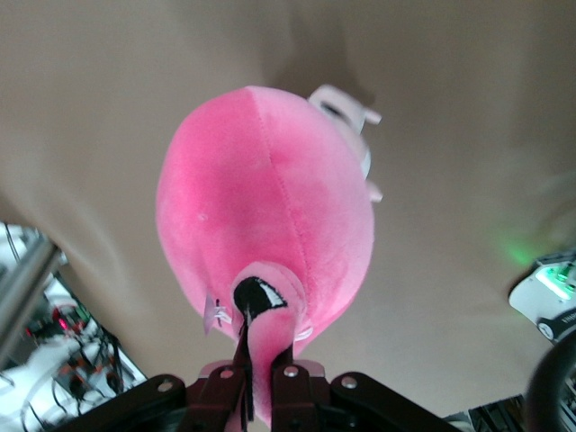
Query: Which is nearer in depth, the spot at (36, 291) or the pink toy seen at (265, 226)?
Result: pink toy seen at (265, 226)
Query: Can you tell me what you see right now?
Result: A pink plush toy is in front of my black gripper against a plain beige-grey surface, with wires and electronics at the lower left and a white device glowing green at the right.
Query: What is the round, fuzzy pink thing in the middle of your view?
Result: A plush toy, likely a flamingo.
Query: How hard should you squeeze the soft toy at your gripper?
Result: Gently, since it's soft and squashy.
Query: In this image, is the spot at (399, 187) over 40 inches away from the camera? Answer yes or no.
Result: no
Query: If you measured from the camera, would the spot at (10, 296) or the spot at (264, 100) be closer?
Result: spot at (264, 100)
